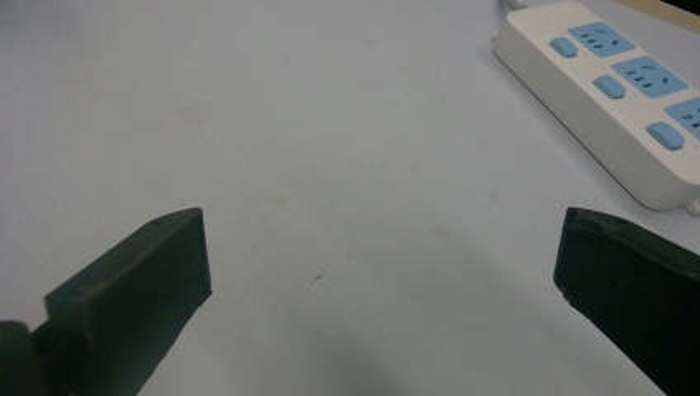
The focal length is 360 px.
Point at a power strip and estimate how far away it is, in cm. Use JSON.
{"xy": [623, 103], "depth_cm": 21.1}
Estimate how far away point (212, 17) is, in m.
0.29
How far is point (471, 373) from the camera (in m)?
0.15
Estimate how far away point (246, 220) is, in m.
0.19
